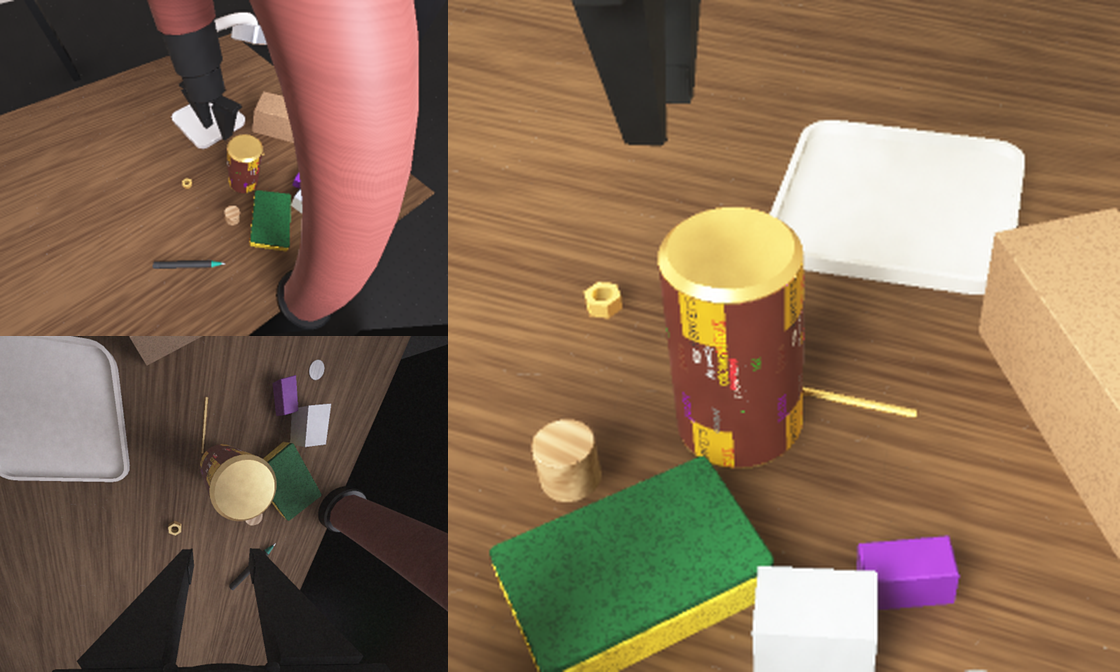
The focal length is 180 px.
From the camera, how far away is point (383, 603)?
0.49m

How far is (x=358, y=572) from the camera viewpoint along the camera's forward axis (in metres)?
0.57

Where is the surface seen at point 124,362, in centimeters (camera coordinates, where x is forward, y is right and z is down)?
(20.9, -11.6, -16.4)

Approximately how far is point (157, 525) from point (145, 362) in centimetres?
21.5

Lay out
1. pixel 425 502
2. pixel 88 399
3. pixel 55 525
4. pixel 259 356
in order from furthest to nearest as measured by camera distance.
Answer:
pixel 425 502, pixel 55 525, pixel 259 356, pixel 88 399

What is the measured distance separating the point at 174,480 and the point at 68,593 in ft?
0.89

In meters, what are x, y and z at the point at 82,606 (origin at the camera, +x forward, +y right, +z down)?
(0.324, -0.254, 0.183)

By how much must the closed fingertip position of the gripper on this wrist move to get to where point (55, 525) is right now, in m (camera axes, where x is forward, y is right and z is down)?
(0.126, -0.243, -0.008)

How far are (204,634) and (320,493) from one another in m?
0.40

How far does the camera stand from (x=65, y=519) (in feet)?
0.86

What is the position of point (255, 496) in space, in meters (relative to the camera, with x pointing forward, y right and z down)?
(0.172, 0.030, -0.007)

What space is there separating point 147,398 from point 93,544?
23.2 centimetres

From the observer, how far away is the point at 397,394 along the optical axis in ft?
1.67

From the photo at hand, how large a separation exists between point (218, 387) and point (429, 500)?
543 mm

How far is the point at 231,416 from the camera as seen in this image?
254mm

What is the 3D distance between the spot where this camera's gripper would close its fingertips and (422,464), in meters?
0.59

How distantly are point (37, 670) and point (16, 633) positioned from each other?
0.377 ft

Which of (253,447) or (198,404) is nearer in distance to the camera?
(198,404)

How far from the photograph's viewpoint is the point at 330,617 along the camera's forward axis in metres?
0.65

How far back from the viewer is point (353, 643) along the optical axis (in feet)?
1.84

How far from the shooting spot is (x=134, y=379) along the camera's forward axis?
0.22m

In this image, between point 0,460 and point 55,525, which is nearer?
point 0,460

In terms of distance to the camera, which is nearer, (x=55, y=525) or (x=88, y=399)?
(x=88, y=399)

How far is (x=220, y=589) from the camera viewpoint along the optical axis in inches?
14.81

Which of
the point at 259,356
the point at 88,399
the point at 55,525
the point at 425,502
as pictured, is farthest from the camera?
the point at 425,502

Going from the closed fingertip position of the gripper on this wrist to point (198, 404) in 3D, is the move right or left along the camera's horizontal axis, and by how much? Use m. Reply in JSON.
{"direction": "left", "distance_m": 0.032}
